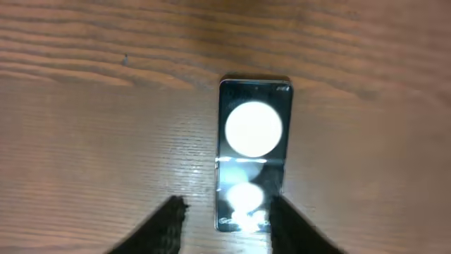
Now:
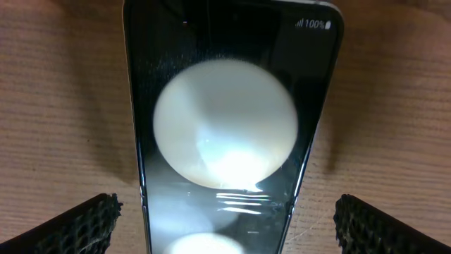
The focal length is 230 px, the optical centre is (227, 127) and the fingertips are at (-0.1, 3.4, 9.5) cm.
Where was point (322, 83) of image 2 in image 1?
[288, 108]
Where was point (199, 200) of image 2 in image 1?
[242, 164]
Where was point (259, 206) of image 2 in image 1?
[269, 165]
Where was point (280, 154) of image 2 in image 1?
[275, 140]
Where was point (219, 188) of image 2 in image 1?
[251, 157]
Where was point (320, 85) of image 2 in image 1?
[288, 109]
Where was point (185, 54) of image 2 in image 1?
[239, 100]
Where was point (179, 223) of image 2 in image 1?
[233, 177]
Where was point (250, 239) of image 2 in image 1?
[266, 184]
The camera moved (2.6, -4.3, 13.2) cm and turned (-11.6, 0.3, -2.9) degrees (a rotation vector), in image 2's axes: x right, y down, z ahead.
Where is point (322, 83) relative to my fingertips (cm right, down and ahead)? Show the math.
Same point in image 1: (288, 108)
Lens distortion: small
Corrected for the turn = (288, 108) rotated by (11.6, -0.3, 2.9) degrees = (291, 63)
Parallax in x = 291 - 322 = -31 px
Pixels from centre = 291 - 227 = 64 px
Depth = (focal length · move right - pixels from centre · move ahead) / parallax = (230 · 2.6 - 64 · 13.2) / (-31) = (598 - 844.8) / (-31) = -246.8 / (-31) = 8.0 cm
Right of the camera = (x - centre x) · depth / focal length = (322 - 227) · 8.0 / 230 = 3.3 cm
Down from the camera = (y - centre y) · depth / focal length = (83 - 127) · 8.0 / 230 = -1.5 cm
From the fingertips = (right, down, depth) - fingertips = (3.3, -1.5, 8.0) - (-0.1, 3.4, 9.5) = (3.4, -4.9, -1.5) cm
Between the fingers? no
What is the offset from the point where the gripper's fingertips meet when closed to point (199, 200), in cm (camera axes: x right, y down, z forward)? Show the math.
Same point in image 1: (242, 164)
Lens distortion: small
Corrected for the turn = (242, 164) rotated by (11.6, -0.3, 2.9) degrees = (240, 118)
Parallax in y = 118 - 200 = -82 px
Pixels from centre = 118 - 127 = -9 px
Depth = (focal length · move down - pixels from centre · move ahead) / parallax = (230 · (-4.3) - (-9) · 13.2) / (-82) = (-989 - (-118.8)) / (-82) = -870.2 / (-82) = 10.6 cm
Right of the camera = (x - centre x) · depth / focal length = (199 - 227) · 10.6 / 230 = -1.3 cm
Down from the camera = (y - centre y) · depth / focal length = (200 - 127) · 10.6 / 230 = 3.4 cm
From the fingertips = (right, down, depth) - fingertips = (-1.3, 3.4, 10.6) - (-0.1, 3.4, 9.5) = (-1.2, 0.0, 1.1) cm
Between the fingers? maybe
